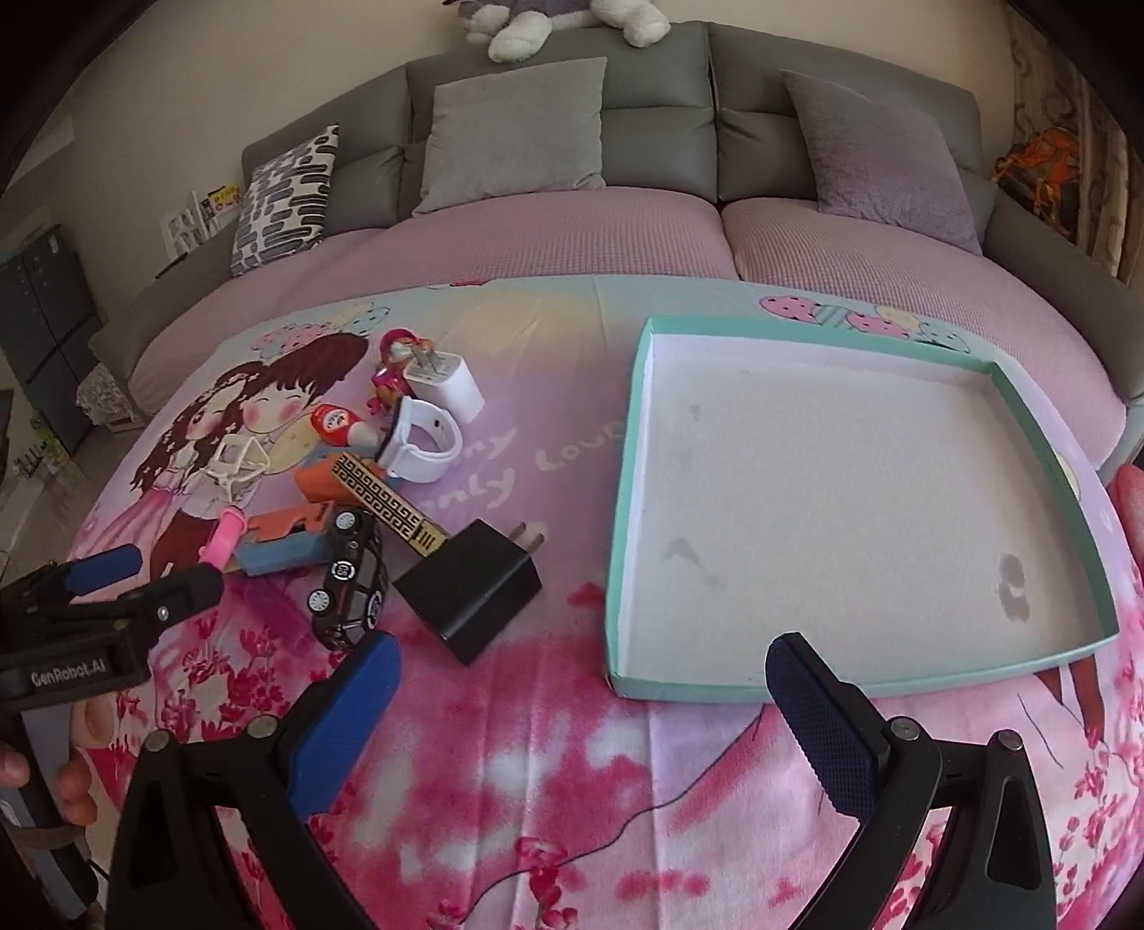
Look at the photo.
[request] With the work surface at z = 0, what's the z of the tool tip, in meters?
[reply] roughly 0.051 metres
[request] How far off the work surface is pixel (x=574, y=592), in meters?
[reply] roughly 0.000 metres
